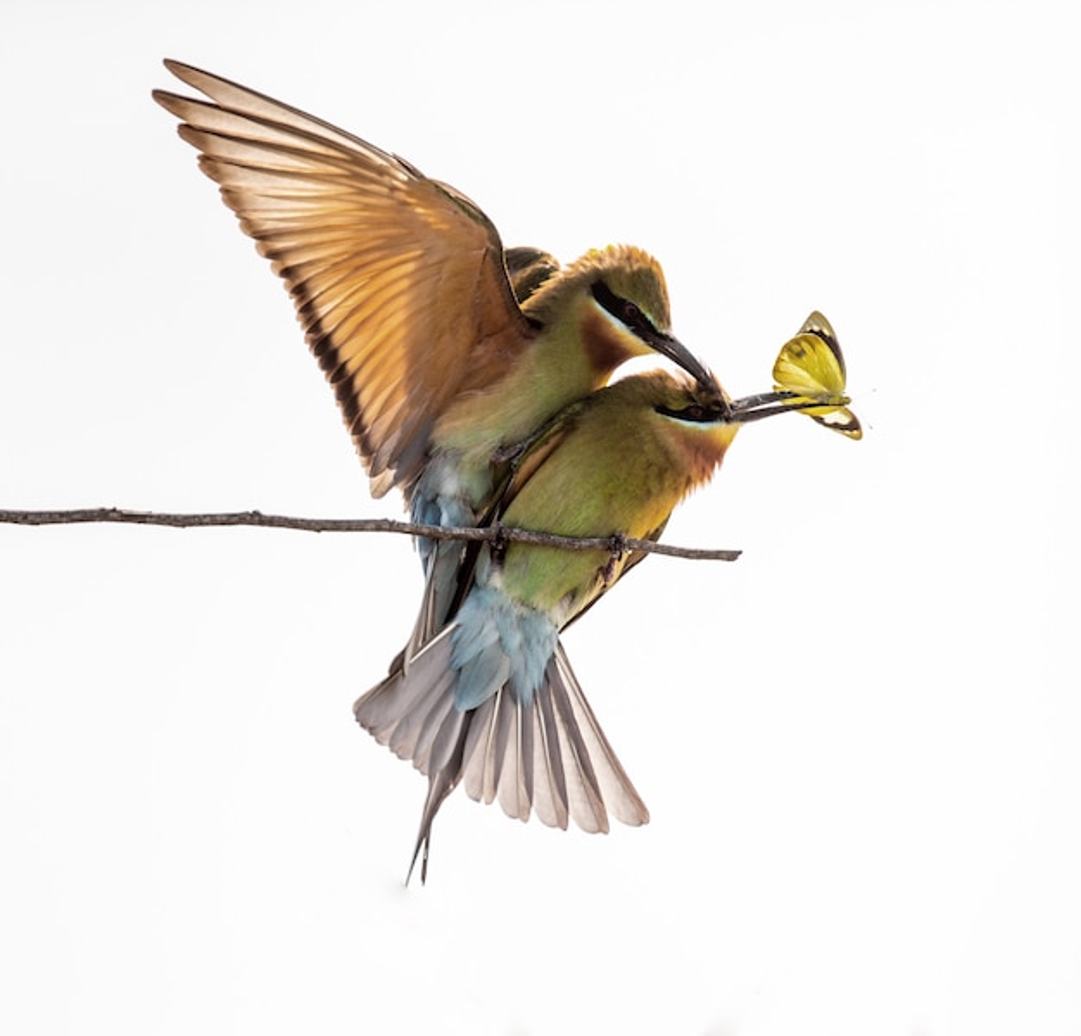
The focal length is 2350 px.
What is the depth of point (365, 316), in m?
0.822
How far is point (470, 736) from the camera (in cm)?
89.0
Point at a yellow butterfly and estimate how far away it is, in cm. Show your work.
Location: (817, 377)
Endpoints: (800, 328), (848, 437)
Size in the image = sqrt((848 - 800)**2 + (437 - 328)**2) = 119 px
True size ~ 4.0 cm
Distance from the camera = focal length * true size / size in the image = 2350 * 4.0 / 119 = 79.0 cm
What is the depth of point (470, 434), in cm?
84.1
